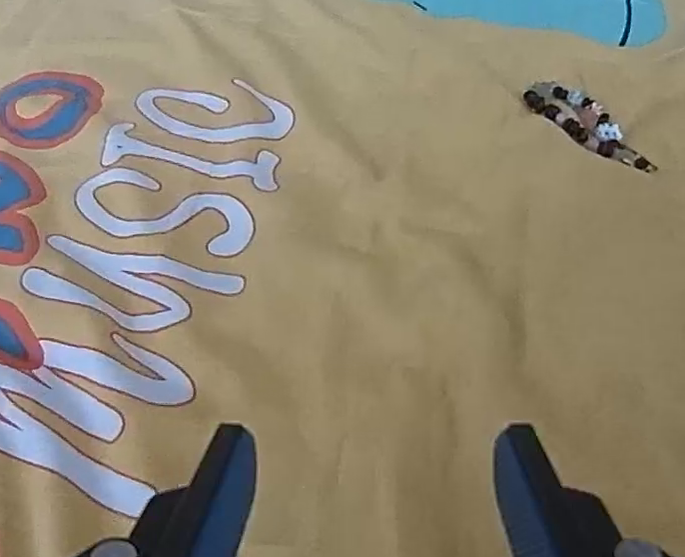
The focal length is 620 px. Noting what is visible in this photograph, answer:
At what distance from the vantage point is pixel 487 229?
0.320m

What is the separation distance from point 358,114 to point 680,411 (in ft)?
0.841

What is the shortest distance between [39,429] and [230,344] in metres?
0.097

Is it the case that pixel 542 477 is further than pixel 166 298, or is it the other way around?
pixel 166 298

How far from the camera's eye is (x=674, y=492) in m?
0.224

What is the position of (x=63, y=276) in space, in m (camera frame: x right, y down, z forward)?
(-0.146, -0.001, 0.296)

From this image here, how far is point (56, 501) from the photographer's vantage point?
8.78 inches

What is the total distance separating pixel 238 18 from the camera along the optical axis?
1.487ft

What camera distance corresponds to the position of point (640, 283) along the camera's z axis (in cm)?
29.7

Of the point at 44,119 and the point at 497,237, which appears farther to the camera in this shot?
the point at 44,119

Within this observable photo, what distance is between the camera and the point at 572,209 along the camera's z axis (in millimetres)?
328

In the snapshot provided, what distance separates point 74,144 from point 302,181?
0.524 feet

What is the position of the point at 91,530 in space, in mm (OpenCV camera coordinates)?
(-102, 100, 217)

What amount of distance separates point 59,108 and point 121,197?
12.3 cm

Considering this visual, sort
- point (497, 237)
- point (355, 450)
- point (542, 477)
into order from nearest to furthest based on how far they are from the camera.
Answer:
point (542, 477) < point (355, 450) < point (497, 237)

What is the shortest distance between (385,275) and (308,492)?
115 mm

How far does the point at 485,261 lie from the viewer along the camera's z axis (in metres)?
0.306

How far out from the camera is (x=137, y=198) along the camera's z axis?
0.335 meters

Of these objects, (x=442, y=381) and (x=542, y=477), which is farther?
(x=442, y=381)

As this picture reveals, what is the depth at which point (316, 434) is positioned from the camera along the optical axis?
249mm

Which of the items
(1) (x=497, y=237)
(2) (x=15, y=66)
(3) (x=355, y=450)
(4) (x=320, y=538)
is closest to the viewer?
(4) (x=320, y=538)

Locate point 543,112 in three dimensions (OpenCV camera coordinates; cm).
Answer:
(12.9, -10.8, 37.2)

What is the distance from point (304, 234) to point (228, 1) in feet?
0.887
